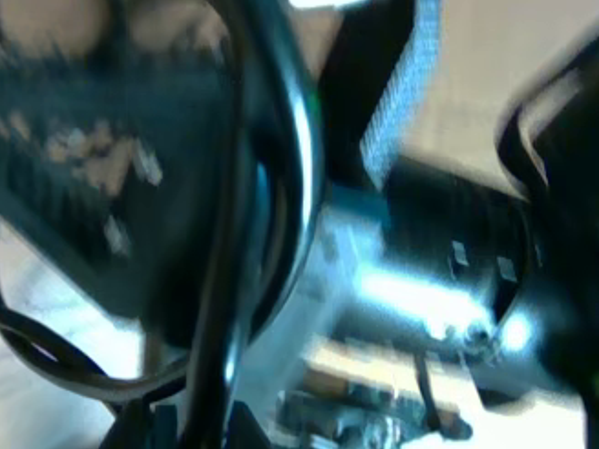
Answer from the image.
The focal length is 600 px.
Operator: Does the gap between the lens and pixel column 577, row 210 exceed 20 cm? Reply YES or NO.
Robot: NO.
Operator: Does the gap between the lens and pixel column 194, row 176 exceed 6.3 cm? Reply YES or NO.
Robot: YES.
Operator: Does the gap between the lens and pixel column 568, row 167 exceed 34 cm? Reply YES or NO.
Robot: NO.
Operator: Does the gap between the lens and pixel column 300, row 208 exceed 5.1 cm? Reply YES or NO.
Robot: YES.
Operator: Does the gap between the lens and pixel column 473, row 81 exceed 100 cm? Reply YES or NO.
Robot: NO.
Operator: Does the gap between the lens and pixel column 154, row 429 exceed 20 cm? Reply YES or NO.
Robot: NO.
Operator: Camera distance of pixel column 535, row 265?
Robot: 15.9 cm.
